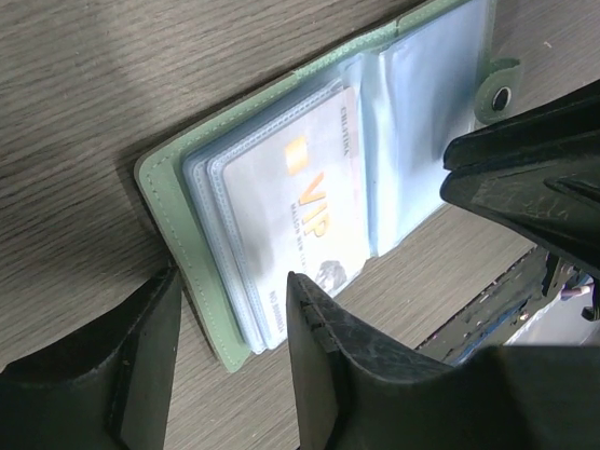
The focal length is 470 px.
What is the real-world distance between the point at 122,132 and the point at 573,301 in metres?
0.566

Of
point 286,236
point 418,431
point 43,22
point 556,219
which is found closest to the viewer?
point 418,431

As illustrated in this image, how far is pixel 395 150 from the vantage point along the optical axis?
184 mm

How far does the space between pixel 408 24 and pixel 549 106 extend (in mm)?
66

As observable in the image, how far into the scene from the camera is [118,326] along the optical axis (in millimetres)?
91

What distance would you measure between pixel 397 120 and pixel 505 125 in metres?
0.048

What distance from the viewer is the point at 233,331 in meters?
0.172

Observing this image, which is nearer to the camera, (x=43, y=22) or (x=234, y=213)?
(x=43, y=22)

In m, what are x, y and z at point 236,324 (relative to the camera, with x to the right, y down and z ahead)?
(-0.024, 0.036, 0.171)

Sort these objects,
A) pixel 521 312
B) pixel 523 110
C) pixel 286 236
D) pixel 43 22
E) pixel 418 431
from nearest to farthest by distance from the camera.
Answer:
pixel 418 431 < pixel 43 22 < pixel 286 236 < pixel 523 110 < pixel 521 312

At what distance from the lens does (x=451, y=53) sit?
183 mm

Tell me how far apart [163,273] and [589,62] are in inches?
11.15

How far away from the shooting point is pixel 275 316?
173 millimetres

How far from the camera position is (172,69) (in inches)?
4.65

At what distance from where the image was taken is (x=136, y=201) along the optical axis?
0.128 metres

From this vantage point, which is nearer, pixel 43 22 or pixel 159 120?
pixel 43 22

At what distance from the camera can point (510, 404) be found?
0.113ft

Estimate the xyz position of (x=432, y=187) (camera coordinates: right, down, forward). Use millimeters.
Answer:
(59, -17, 222)

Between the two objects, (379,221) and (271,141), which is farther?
(379,221)

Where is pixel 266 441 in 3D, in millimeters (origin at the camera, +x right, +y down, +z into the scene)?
(-19, 116, 249)

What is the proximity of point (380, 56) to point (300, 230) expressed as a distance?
0.208 ft

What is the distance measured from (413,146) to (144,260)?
0.115 m

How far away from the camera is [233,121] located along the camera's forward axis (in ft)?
0.436
